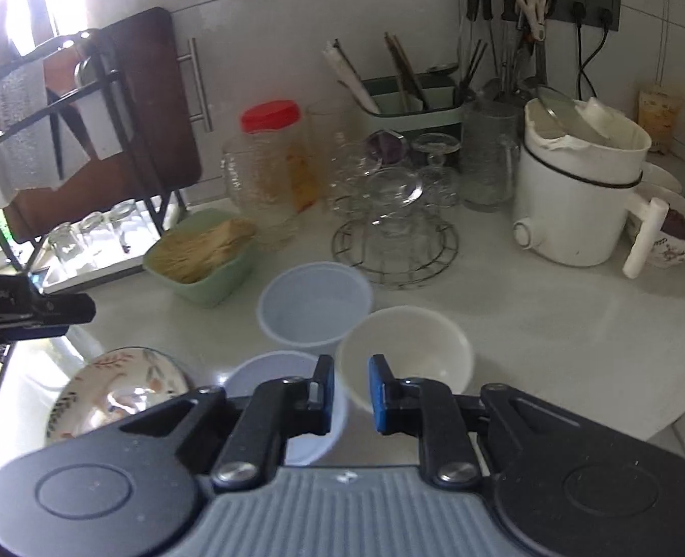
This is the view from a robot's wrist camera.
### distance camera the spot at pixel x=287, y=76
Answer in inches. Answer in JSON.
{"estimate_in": 20.4}

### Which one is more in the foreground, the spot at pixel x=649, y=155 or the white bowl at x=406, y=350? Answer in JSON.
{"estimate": "white bowl at x=406, y=350"}

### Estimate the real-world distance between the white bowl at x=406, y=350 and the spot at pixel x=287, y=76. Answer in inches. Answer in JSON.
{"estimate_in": 17.3}

